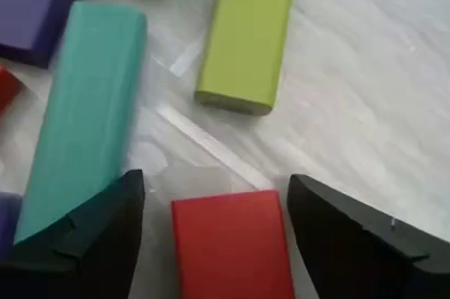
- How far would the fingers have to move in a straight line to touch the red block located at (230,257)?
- about 2.2 cm
